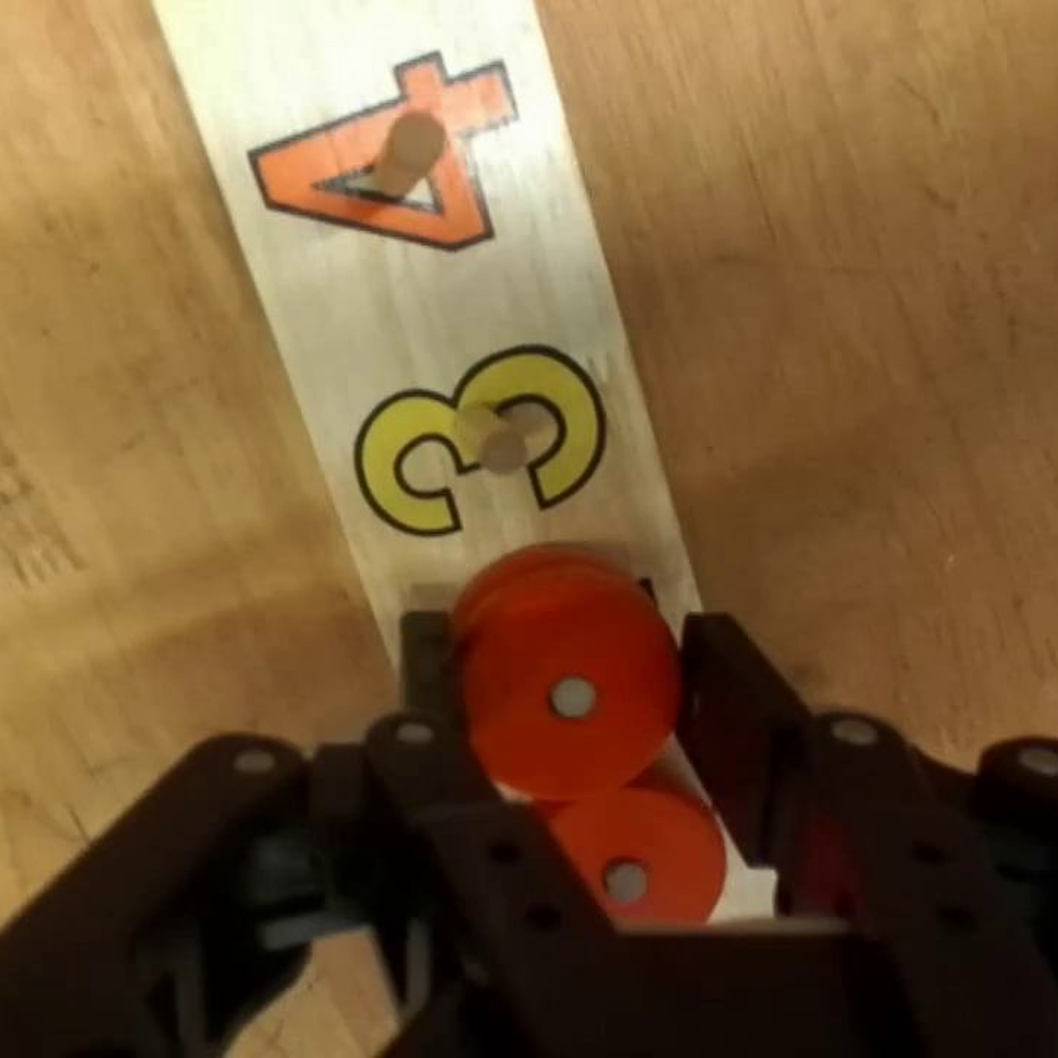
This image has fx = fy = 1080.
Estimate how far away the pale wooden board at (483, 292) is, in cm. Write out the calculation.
Physical size ≈ 5.6 cm
Endpoints: (280, 349), (602, 259)
Size in the image = √((602 − 280)² + (349 − 259)²) = 334 px
Distance = focal length × physical size ÷ size in the image = 1080 × 5.6 ÷ 334 = 18.1 cm
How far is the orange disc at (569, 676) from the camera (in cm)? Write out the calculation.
Physical size ≈ 3.7 cm
Endpoints: (547, 562), (592, 794)
Size in the image = √((592 − 547)² + (794 − 562)²) = 236 px
Distance = focal length × physical size ÷ size in the image = 1080 × 3.7 ÷ 236 = 16.9 cm
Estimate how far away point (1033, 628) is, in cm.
19.8
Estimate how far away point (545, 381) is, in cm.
18.5
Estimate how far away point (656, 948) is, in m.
0.093
